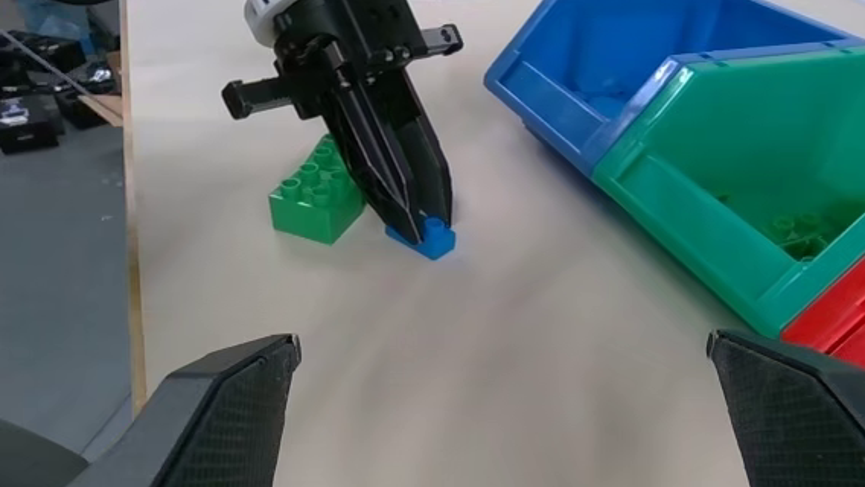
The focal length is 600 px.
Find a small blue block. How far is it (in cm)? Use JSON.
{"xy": [442, 238], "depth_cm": 26.7}
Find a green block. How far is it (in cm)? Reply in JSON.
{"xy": [315, 204], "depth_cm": 26.0}
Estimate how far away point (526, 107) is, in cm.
32.2
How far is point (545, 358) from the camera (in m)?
0.228
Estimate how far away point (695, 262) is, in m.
0.237
